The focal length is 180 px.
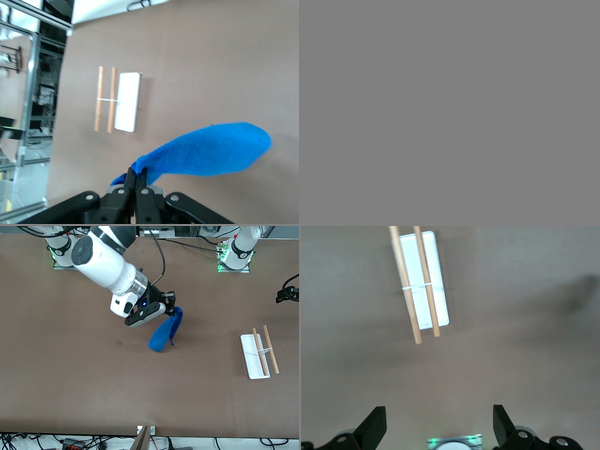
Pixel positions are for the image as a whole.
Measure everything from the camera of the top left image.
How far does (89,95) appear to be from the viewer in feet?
3.132

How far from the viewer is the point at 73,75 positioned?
1.069 metres

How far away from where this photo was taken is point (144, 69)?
724 mm

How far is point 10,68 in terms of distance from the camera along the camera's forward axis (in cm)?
176.2

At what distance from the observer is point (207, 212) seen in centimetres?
9.7

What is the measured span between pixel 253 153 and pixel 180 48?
1.647 feet

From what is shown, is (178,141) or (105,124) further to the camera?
(105,124)

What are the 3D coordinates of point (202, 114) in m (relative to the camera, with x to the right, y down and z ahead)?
(0.162, 0.006, 0.559)

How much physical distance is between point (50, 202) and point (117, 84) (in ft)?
3.083

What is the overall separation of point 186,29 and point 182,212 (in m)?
0.624

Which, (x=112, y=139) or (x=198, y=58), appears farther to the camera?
(x=112, y=139)

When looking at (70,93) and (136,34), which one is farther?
(70,93)

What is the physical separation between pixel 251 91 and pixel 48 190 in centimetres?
131.6

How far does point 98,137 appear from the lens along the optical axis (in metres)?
0.883

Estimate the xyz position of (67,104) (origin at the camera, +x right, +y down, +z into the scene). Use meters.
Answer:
(-0.505, -0.051, 1.093)

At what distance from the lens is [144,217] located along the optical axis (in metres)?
0.087

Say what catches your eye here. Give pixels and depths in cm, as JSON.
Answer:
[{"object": "towel", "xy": [209, 149], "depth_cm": 18.0}]

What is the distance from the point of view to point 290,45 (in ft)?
1.415
